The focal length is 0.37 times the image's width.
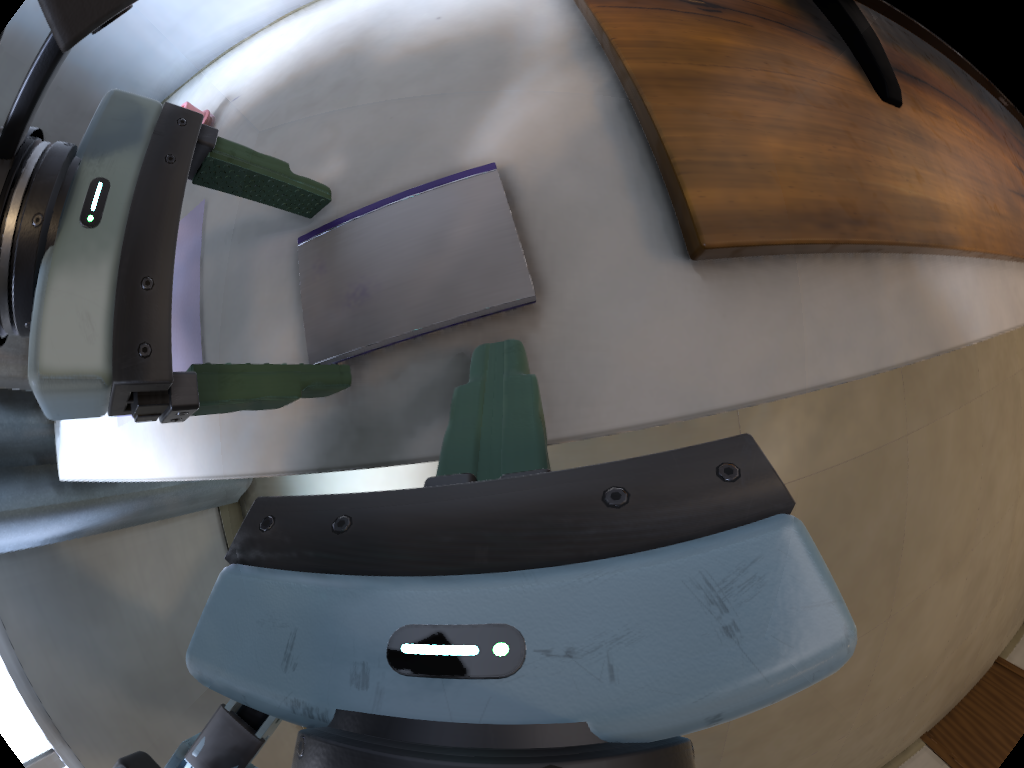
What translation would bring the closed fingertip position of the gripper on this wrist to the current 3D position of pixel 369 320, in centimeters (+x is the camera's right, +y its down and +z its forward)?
(-6.3, -2.1, 1.3)

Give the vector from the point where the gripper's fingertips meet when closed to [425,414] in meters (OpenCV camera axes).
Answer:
(-0.037, 0.023, 0.021)

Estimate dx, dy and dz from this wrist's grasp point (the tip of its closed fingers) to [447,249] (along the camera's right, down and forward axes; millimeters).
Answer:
(-26, -54, 11)

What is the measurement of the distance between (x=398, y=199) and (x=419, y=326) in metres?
0.070

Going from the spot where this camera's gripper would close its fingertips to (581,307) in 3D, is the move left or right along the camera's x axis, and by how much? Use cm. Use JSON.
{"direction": "right", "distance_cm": 3.6}

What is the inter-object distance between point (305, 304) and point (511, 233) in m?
0.111

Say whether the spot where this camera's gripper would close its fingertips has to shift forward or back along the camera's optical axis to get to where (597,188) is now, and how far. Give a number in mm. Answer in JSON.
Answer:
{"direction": "forward", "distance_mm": 19}

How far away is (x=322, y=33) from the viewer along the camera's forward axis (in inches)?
8.21

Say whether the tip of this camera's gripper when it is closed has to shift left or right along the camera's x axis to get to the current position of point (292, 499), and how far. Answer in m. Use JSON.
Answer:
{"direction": "left", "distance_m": 0.045}

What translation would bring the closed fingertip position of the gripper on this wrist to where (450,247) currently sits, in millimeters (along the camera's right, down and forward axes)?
(-24, -55, 11)

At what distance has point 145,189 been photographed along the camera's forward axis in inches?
2.60

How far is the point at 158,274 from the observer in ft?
0.239

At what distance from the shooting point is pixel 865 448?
62.2 centimetres

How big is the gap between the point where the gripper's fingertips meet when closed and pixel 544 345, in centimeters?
2.7

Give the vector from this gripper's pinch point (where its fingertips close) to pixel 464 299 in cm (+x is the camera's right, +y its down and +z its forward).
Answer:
(-1.7, -2.9, 0.9)

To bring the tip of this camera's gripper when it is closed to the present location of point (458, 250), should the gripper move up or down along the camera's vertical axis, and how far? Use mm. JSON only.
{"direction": "up", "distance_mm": 53}

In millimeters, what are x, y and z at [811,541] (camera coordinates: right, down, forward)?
(45, 24, 40)

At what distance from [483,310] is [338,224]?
96 mm

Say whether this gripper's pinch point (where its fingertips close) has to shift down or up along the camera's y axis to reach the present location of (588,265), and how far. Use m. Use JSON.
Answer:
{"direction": "up", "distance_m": 0.048}

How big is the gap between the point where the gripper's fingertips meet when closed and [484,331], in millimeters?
27
